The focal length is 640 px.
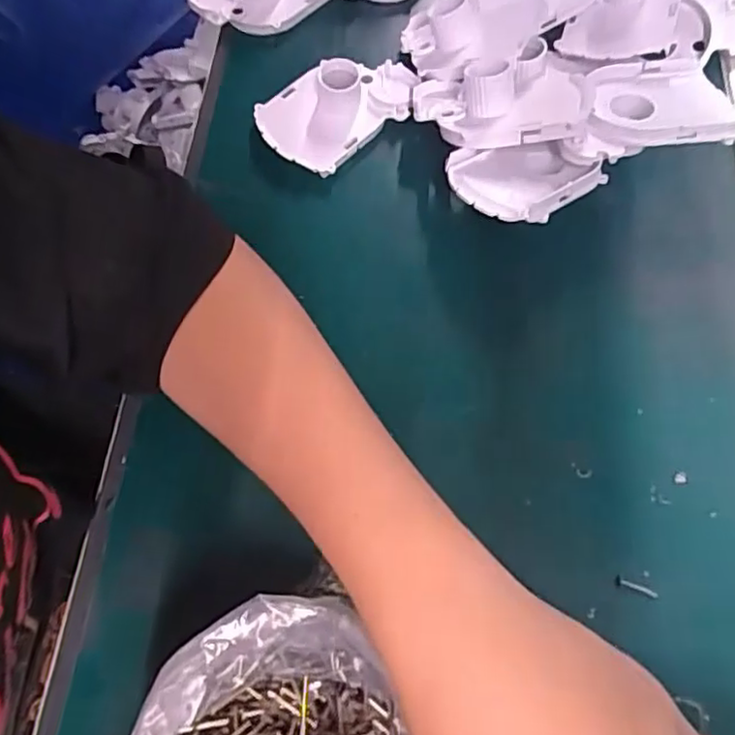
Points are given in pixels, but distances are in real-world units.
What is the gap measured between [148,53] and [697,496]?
2.397 ft

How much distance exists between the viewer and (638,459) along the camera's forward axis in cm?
34.2

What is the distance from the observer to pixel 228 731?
9.59 inches

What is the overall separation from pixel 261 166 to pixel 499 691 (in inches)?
12.01

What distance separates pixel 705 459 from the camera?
0.34 m

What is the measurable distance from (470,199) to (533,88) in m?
0.09

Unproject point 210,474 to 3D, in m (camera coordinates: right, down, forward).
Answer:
(-0.080, 0.051, 0.334)

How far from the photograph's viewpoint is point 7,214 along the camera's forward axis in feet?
0.76

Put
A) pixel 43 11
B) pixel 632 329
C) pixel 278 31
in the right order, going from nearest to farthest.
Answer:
pixel 632 329
pixel 278 31
pixel 43 11

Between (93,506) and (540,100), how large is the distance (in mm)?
325

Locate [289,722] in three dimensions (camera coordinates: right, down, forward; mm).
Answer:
(-28, 121, 245)

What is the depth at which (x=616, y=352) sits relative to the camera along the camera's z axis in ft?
1.17

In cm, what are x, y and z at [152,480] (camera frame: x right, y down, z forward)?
(-10.9, 5.4, 33.2)

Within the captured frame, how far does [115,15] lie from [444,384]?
62.6 cm

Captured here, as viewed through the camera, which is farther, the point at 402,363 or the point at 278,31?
the point at 278,31

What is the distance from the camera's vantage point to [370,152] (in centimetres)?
39.3

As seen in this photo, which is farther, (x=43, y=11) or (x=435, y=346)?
(x=43, y=11)

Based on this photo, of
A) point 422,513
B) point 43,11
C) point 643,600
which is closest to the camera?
point 422,513

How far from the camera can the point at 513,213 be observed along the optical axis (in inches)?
12.91

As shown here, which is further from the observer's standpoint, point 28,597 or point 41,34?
point 41,34

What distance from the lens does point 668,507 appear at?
0.34 meters

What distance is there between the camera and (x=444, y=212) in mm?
385

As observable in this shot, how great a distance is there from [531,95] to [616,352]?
15.4 cm
